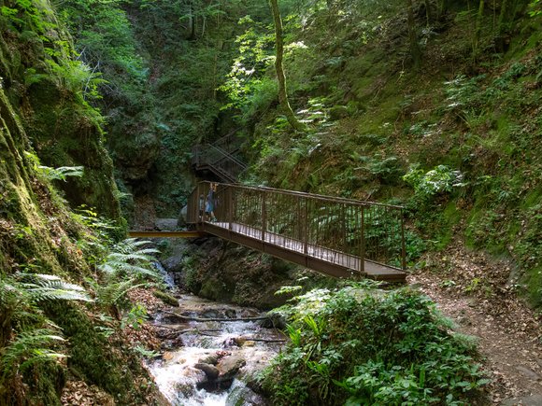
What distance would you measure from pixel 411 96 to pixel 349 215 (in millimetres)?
5147

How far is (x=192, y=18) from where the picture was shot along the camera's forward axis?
27287 mm

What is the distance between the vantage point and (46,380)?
3.32 meters

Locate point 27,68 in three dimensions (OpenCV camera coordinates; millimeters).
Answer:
(-5005, -2766, 8383)

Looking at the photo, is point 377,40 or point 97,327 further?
point 377,40

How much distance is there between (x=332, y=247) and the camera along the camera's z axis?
8.63 m

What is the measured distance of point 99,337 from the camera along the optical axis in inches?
174

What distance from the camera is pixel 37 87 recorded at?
28.2 ft

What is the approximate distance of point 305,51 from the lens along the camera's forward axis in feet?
57.0

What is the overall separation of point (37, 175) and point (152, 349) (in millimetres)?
3647

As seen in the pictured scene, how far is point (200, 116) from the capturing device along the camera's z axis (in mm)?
24233

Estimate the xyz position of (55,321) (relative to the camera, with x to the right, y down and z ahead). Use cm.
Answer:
(-205, 113, 390)

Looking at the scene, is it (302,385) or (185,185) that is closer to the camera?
(302,385)

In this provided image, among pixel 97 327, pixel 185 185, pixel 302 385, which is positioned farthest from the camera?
pixel 185 185

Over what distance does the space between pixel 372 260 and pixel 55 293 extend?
244 inches

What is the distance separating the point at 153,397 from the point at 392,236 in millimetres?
5790

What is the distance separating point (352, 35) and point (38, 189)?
45.7 ft

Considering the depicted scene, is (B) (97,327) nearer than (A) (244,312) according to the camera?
Yes

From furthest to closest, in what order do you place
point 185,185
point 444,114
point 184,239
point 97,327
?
point 185,185, point 184,239, point 444,114, point 97,327

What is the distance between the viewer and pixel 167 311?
34.2 ft

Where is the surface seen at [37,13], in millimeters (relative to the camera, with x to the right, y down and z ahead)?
(-4968, -4041, 8697)

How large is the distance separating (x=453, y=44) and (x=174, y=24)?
20505mm

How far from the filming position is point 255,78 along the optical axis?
1995 centimetres
